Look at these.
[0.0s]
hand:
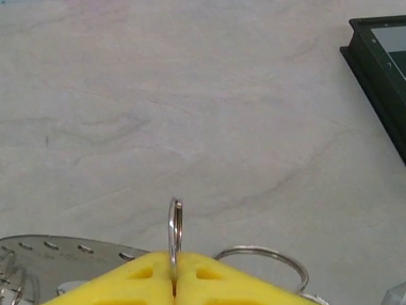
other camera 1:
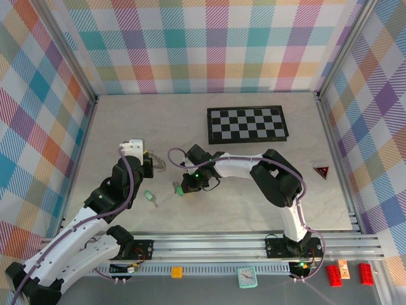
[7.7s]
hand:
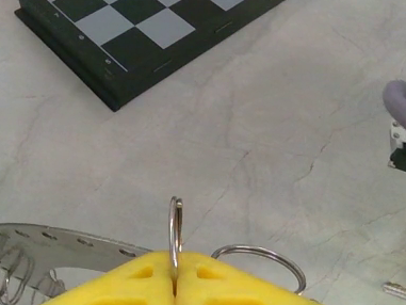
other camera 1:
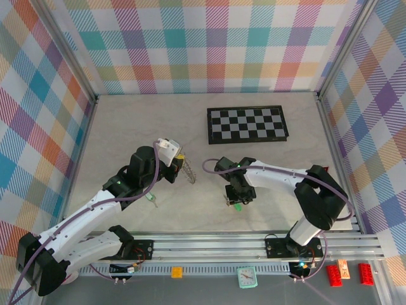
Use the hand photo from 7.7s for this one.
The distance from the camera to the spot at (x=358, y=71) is forty-two centimetres.
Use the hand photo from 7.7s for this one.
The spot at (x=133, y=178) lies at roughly thirty-four centimetres from the camera.
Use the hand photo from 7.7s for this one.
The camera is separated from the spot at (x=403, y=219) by thirty-four centimetres.
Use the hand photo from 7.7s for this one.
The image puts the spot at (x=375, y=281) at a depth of thirty-one centimetres.
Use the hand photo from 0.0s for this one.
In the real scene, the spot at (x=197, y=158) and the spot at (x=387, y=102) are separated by twenty centimetres, point to point.
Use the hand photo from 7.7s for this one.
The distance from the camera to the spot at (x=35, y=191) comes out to thirty-two centimetres.
